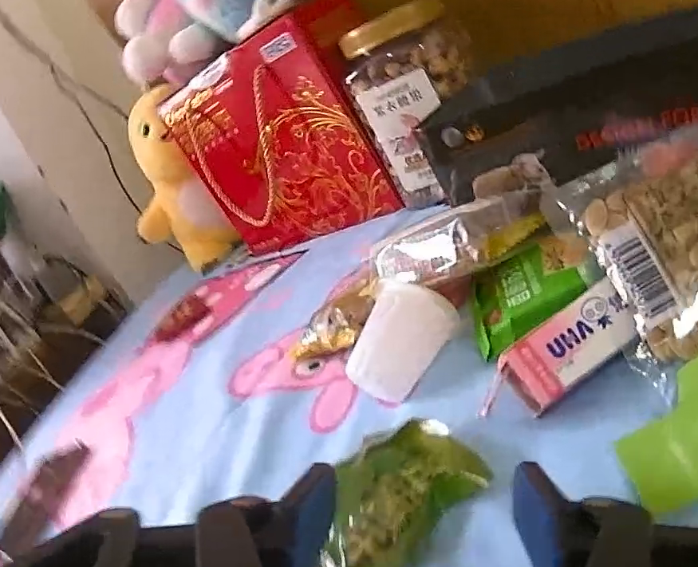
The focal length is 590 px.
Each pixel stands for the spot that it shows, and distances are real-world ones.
Input: What is the direct line distance between the point at (182,446) and the point at (5,379)? Answer in a sentence.
Output: They're about 0.571m apart.
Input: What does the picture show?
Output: A robot gripper reaches over a blue cloth with pink cartoon figures, where snack packets, a white cup, a red gift bag, a jar and plush toys are spread out.
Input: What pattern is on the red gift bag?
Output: Gold swirling floral designs
Input: Give me the direct distance from the point at (495,112) to the white cup located at (398,342). Tell me briefly.
Output: Best guess: 0.122m.
